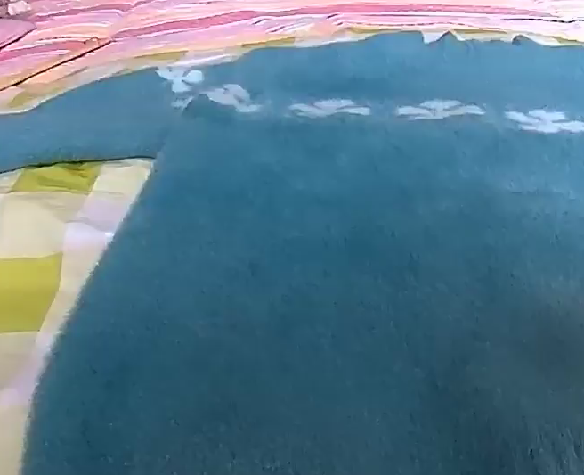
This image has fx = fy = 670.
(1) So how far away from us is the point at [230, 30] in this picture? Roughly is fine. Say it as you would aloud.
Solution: Seventy-eight centimetres.
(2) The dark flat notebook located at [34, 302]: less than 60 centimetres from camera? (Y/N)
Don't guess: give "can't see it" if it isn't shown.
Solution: can't see it
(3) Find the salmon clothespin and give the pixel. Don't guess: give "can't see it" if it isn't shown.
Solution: can't see it
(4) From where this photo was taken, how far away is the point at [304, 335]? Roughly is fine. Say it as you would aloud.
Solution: Twenty-five centimetres.
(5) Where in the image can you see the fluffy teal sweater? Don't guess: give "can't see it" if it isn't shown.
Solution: [412, 302]
